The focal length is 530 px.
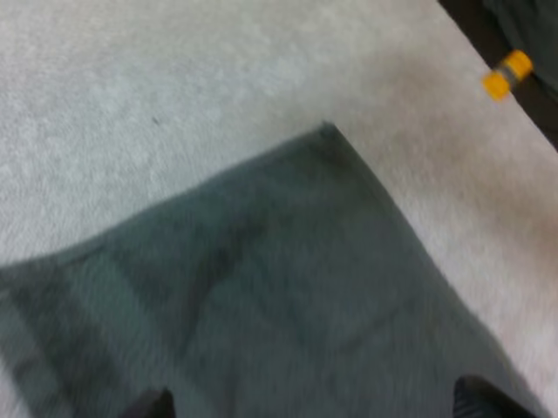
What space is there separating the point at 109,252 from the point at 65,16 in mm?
156

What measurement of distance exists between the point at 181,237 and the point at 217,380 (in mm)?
81

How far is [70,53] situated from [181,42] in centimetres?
7.5

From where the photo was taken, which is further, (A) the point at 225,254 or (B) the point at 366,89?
(B) the point at 366,89

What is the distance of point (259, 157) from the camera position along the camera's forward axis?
1.152ft

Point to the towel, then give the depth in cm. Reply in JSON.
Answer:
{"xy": [261, 287], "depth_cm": 31.0}

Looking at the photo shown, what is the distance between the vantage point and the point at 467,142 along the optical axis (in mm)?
467

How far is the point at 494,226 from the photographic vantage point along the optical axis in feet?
1.424

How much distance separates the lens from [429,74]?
48.5cm

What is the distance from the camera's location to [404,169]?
414mm

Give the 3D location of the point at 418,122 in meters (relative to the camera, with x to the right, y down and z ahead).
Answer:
(0.107, -0.081, 0.447)

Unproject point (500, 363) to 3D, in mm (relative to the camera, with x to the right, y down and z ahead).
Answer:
(146, 101, 373)

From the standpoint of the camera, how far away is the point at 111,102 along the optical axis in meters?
0.316

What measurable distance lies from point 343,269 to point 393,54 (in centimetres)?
22.9

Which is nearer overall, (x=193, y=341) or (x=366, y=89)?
(x=193, y=341)

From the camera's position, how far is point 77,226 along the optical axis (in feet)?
0.906

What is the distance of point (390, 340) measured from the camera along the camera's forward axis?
1.102ft
